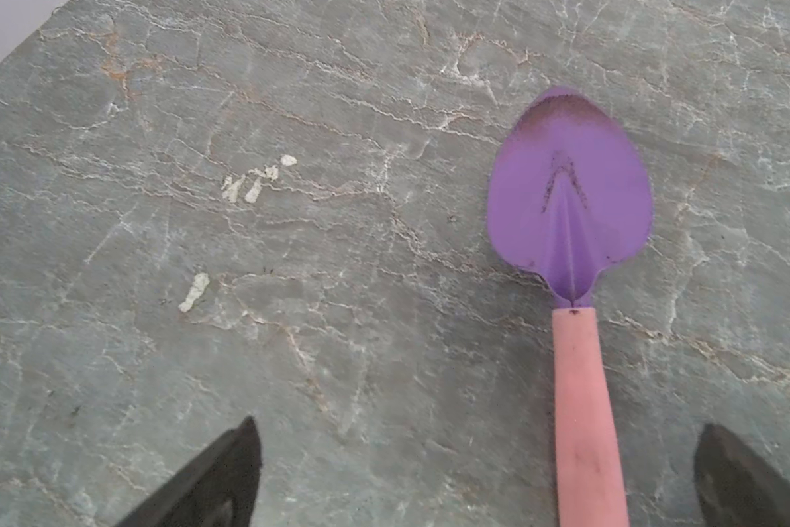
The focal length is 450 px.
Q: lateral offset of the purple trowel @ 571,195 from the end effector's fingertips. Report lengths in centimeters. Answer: 4.6 right
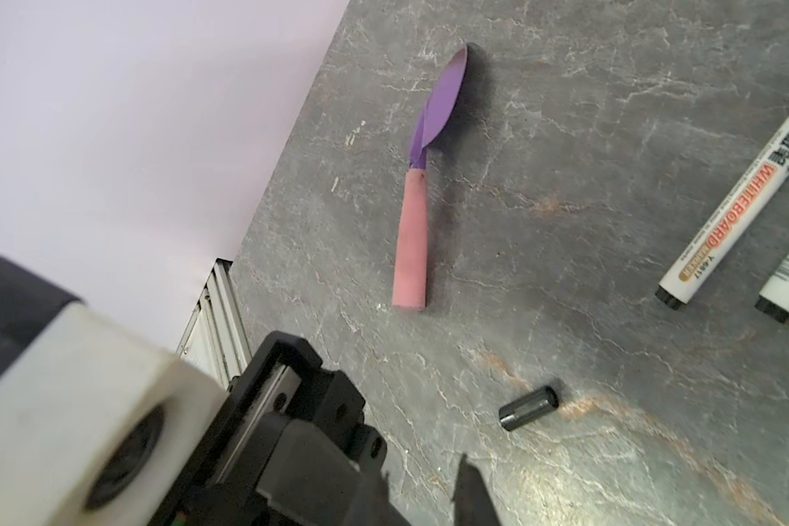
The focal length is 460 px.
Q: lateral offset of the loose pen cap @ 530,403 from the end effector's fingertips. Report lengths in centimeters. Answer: 6.4 right
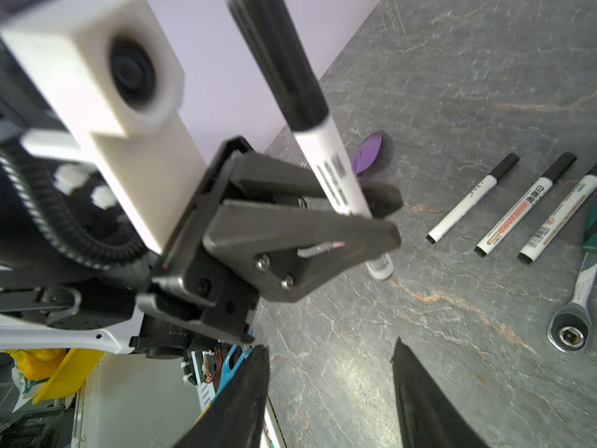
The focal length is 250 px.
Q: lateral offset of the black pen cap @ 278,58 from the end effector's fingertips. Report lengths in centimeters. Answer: 1.3 left
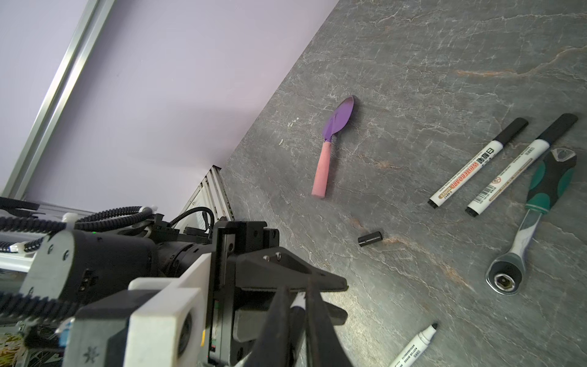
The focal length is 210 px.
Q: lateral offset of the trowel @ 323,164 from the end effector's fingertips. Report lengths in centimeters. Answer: 5.2 right
